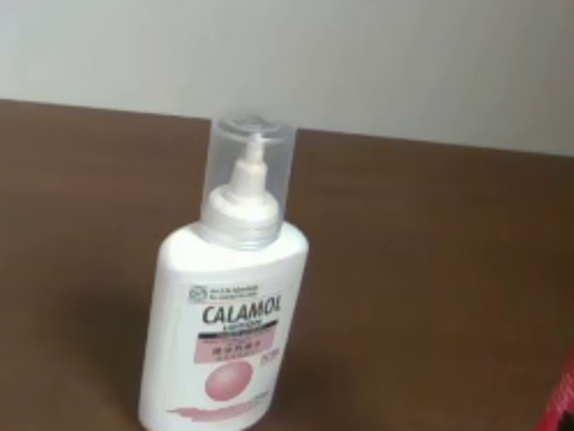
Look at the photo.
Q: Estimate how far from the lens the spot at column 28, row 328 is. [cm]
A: Roughly 36.0 centimetres from the viewpoint.
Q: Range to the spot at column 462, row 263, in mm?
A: 504 millimetres.
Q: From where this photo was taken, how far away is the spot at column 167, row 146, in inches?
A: Its depth is about 22.4 inches.
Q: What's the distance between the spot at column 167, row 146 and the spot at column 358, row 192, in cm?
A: Approximately 14.6 centimetres.
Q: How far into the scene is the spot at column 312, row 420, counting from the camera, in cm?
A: 35.3 centimetres, roughly.
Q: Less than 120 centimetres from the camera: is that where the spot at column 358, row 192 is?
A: yes
